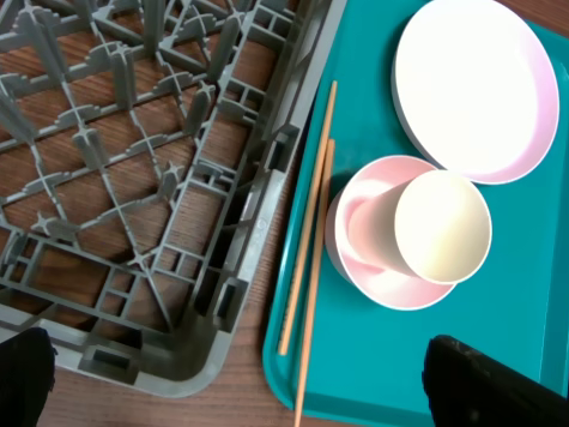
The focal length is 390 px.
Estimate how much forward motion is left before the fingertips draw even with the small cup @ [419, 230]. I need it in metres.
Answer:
0.158 metres
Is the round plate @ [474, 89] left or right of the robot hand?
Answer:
right
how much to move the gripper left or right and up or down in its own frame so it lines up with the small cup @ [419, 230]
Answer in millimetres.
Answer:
120 millimetres right; 53 millimetres down
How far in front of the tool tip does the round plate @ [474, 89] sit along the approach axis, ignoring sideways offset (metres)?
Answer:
0.325 metres
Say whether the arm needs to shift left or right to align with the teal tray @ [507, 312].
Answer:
right
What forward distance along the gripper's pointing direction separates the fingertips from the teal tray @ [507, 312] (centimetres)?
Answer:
22.2 centimetres
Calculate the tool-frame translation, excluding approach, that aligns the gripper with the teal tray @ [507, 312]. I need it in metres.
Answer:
0.257 metres right; 0.178 metres down
